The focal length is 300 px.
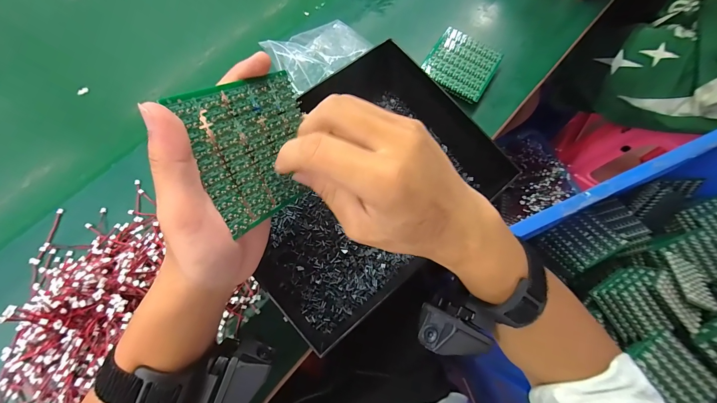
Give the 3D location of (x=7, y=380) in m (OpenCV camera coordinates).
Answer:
(-0.314, 0.160, 0.272)

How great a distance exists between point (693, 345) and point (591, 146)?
2.144 ft

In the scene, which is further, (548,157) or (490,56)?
(548,157)

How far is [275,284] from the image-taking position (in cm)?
28.5

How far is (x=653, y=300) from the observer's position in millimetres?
457

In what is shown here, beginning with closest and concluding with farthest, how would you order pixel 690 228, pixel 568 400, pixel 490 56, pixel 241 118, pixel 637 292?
pixel 241 118 < pixel 568 400 < pixel 490 56 < pixel 637 292 < pixel 690 228

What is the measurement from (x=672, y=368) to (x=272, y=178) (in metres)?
0.537

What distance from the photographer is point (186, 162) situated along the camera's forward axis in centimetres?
15.2

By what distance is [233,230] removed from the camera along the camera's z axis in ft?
0.586

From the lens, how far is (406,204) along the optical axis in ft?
0.500

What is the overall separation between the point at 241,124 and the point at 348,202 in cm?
8.1

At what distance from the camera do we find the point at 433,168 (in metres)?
0.160

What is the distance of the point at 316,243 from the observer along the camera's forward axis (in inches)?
11.34

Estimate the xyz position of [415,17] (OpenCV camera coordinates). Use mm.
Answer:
(91, -292, 485)

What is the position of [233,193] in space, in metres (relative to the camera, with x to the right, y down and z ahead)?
(-0.074, -0.005, 0.180)

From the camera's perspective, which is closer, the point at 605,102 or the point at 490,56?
the point at 490,56

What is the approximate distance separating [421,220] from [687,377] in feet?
1.581

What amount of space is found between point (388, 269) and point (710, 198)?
0.741 metres

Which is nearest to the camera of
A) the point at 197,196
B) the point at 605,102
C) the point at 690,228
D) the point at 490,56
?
the point at 197,196

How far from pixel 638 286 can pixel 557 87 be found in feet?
1.799

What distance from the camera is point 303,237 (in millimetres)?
290

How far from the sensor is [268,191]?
0.652 ft

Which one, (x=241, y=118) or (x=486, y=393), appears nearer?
(x=241, y=118)
